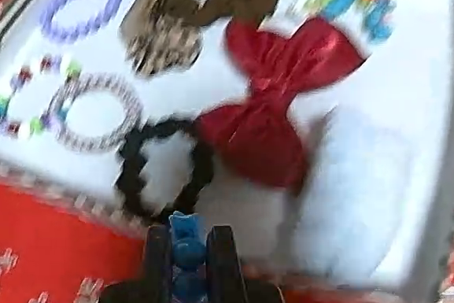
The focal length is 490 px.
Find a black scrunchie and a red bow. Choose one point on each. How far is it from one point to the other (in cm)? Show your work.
Black scrunchie: at (131, 179), depth ≈ 27.1 cm
Red bow: at (253, 137), depth ≈ 25.6 cm
Gap in the image plane ≈ 7.0 cm
Depth gap = 27.1 − 25.6 = 1.5 cm
Distance = √(gap in the image plane² + depth gap²) = √(7.0² + 1.5²) = 7.2 cm
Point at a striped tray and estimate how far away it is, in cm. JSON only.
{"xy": [419, 83], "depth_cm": 26.3}
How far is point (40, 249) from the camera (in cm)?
27.0
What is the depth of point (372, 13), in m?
0.30
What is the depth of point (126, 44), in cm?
32.1
